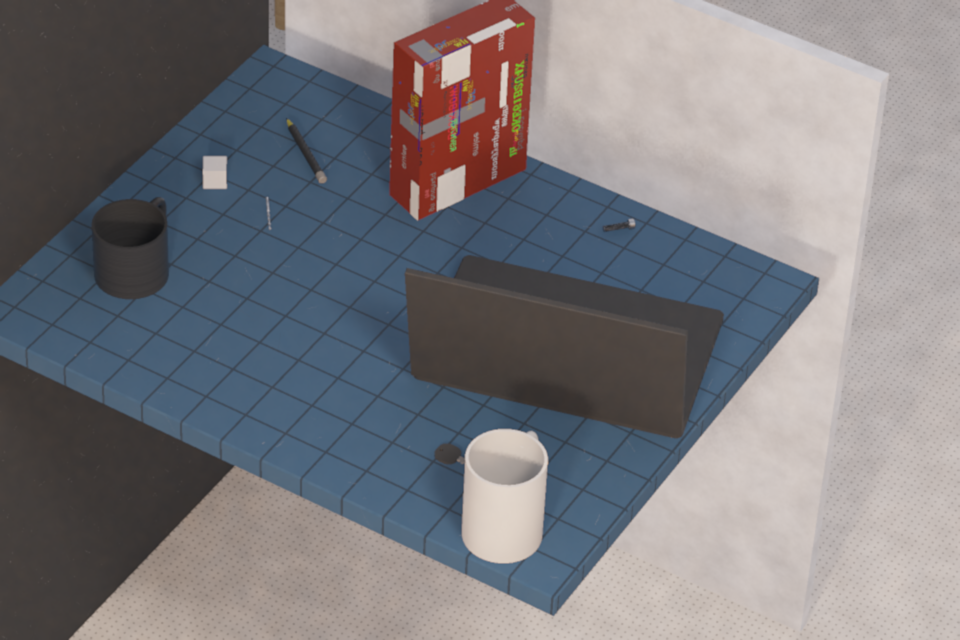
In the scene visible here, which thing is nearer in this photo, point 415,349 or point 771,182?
point 415,349

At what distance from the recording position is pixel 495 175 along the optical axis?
417.0 cm

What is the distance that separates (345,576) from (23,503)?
533 mm

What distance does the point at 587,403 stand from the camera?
3.866 m

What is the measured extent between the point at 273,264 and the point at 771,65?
61.8 centimetres

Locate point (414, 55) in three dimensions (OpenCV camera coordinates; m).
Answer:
(-0.074, -0.300, 3.984)

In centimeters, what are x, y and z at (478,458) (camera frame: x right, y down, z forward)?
(-0.2, 14.7, 372.1)

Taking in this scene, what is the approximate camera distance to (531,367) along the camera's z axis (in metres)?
3.841

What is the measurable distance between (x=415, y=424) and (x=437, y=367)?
0.070 meters

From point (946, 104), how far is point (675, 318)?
1.525m

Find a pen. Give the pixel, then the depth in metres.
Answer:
(306,152), 4.195 metres

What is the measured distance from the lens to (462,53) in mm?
4000

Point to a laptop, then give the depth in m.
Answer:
(560, 343), 3.788 m

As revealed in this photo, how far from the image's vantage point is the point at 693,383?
12.871ft

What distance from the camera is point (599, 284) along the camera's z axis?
4.039 m

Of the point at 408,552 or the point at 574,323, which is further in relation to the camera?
the point at 408,552

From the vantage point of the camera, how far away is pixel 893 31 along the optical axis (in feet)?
18.157

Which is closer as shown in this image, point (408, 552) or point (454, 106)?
point (454, 106)

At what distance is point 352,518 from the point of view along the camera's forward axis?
379.9 cm
